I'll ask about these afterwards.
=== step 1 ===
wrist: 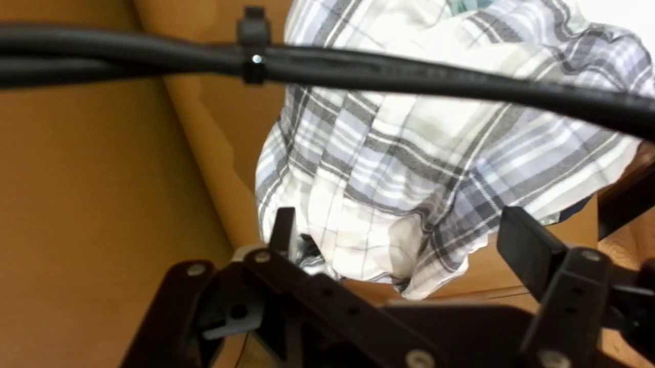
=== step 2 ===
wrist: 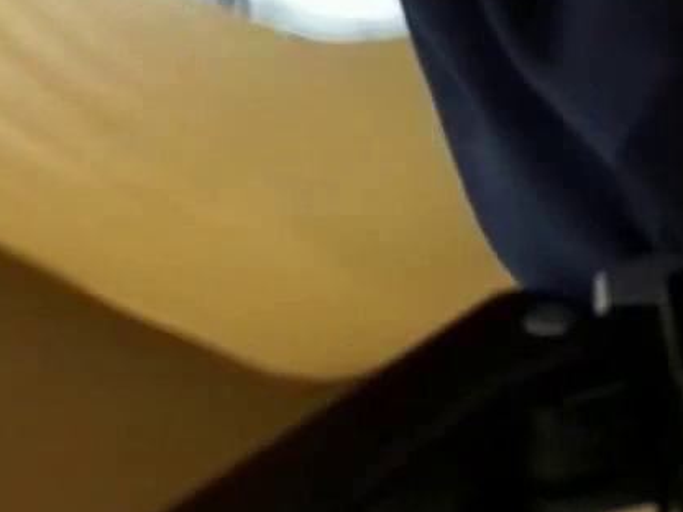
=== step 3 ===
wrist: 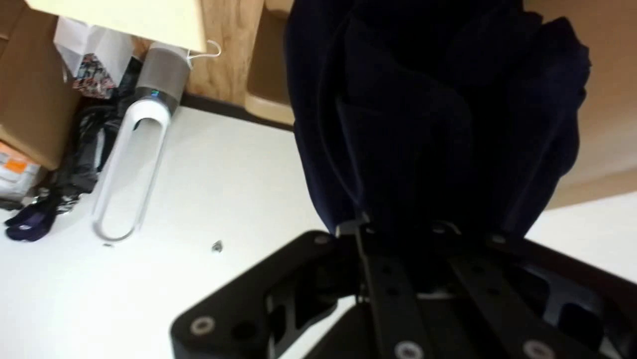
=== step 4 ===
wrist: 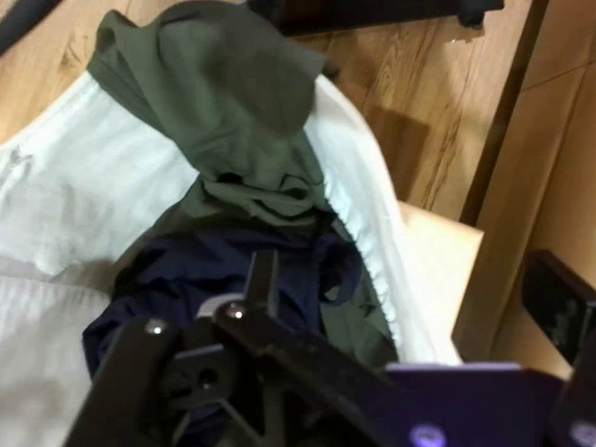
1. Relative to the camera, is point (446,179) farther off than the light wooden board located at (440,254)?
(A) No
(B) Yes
(B)
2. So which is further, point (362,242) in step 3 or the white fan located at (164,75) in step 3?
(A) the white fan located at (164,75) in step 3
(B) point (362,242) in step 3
(A)
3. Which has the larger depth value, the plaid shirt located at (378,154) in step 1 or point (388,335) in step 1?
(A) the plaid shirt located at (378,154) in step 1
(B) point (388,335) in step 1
(A)
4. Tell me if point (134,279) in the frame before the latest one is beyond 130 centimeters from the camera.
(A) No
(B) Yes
(B)
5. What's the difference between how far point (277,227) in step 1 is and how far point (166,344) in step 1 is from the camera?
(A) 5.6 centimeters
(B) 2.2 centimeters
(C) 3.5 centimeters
(A)
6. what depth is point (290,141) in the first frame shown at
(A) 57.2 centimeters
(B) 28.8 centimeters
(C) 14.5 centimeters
(B)
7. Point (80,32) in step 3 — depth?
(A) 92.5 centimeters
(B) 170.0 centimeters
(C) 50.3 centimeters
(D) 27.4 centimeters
(B)
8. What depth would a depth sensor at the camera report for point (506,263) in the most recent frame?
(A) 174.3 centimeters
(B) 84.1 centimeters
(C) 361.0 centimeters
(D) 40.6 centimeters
(B)
